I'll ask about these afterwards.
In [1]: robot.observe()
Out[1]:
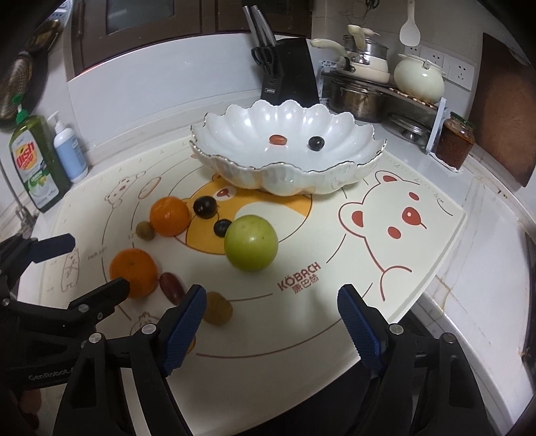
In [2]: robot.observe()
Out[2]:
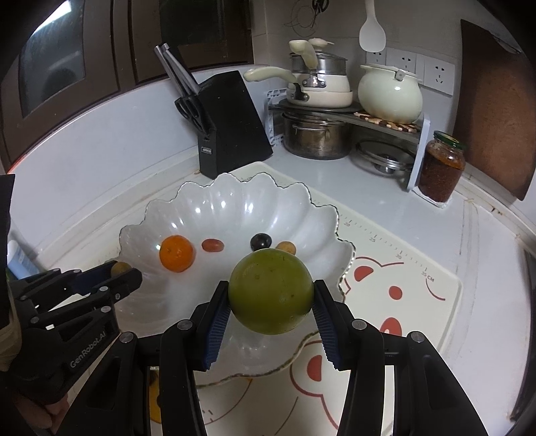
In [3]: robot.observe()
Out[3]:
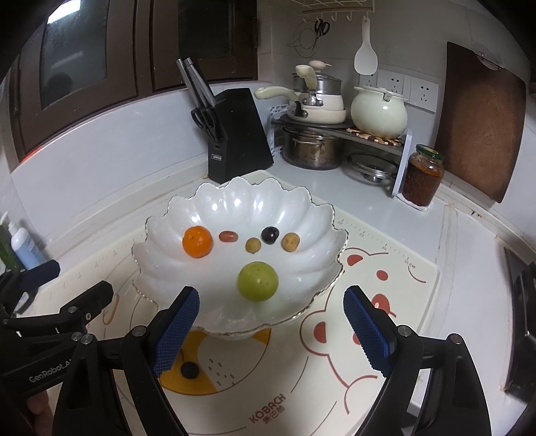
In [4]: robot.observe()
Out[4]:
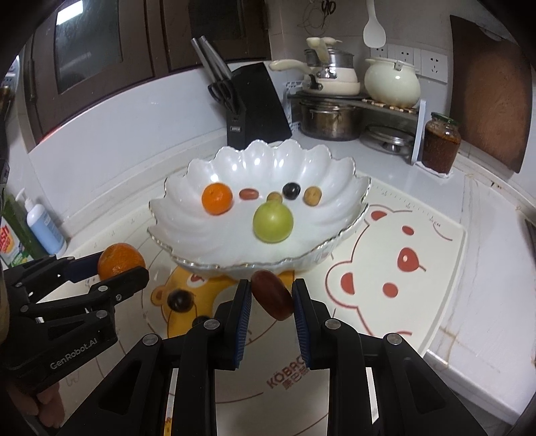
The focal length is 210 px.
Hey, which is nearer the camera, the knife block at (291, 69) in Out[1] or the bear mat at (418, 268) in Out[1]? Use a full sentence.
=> Comparing how far the knife block at (291, 69) in Out[1] and the bear mat at (418, 268) in Out[1] are from the camera, the nearer is the bear mat.
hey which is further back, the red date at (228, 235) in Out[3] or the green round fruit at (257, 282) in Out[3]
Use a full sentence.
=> When the red date at (228, 235) in Out[3] and the green round fruit at (257, 282) in Out[3] are compared by camera distance, the farther is the red date.
